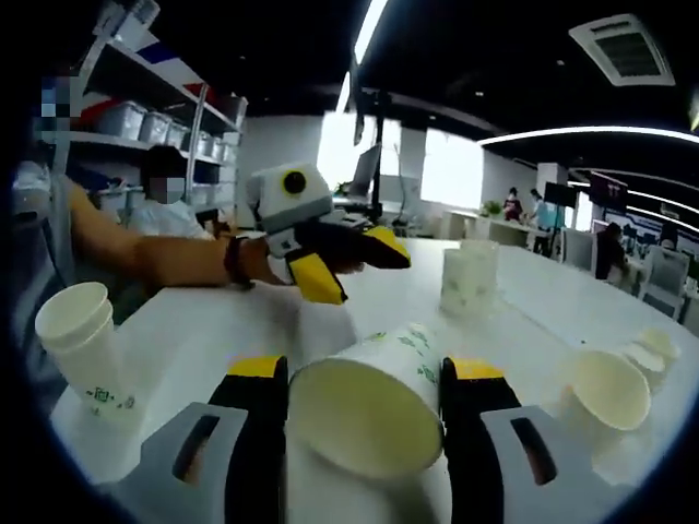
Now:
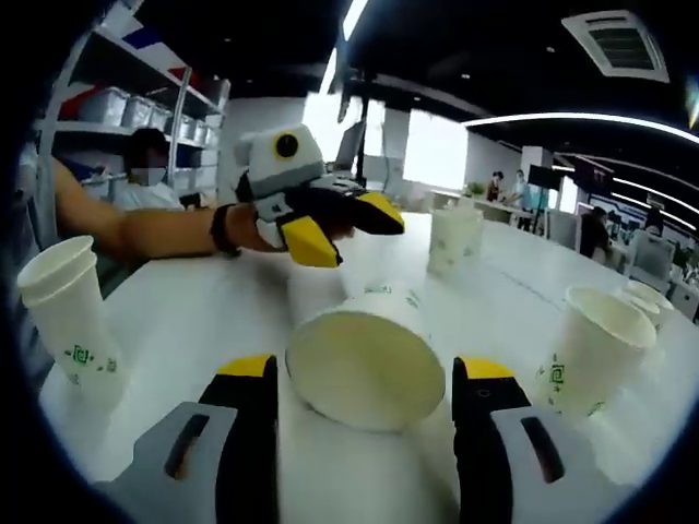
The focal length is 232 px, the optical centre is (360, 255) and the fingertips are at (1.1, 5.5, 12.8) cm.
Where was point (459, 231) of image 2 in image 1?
[471, 270]
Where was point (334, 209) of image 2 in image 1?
[342, 244]
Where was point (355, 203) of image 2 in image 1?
[362, 239]
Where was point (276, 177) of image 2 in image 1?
[286, 213]
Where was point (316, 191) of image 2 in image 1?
[324, 227]
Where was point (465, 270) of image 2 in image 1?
[479, 309]
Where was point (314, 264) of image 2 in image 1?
[320, 301]
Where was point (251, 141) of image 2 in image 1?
[262, 177]
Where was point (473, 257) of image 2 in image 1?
[486, 294]
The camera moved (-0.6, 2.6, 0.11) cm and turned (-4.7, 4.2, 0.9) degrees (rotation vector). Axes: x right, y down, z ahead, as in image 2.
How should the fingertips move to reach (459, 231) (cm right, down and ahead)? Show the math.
Same point in image 1: (471, 270)
Lens distortion: too large to triangulate
Estimated depth ≈ 29.4 cm
Right of the camera ≈ 13.4 cm
Down from the camera ≈ -3.2 cm
From the fingertips = (right, down, depth) − fingertips = (13.4, -3.2, 29.4) − (1.1, 5.5, 12.8) = (12.3, -8.7, 16.6) cm
Is that point where the fingertips would close? no
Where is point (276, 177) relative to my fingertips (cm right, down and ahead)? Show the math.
Same point in image 1: (286, 213)
Lens distortion: too large to triangulate
Estimated depth ≈ 20.2 cm
Right of the camera ≈ -8.0 cm
Down from the camera ≈ -7.4 cm
From the fingertips = (right, down, depth) − fingertips = (-8.0, -7.4, 20.2) − (1.1, 5.5, 12.8) = (-9.1, -12.9, 7.4) cm
Is that point where the fingertips would close? no
